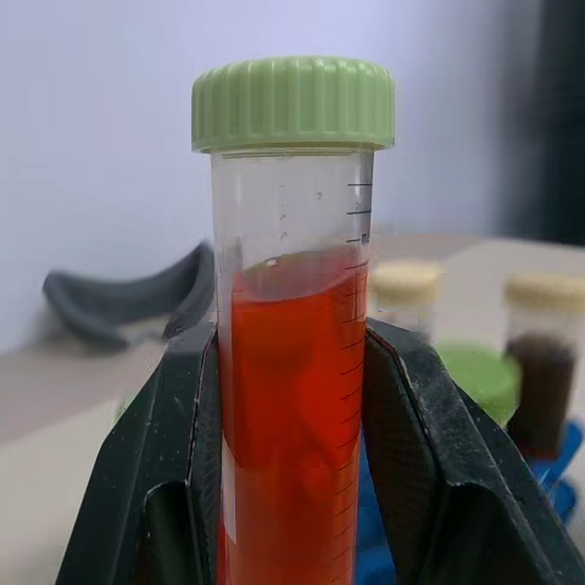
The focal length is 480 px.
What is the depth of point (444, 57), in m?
0.824
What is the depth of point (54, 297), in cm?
49.2
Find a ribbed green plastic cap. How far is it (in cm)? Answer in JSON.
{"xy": [284, 100], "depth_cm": 6.6}
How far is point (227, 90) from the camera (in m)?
0.069
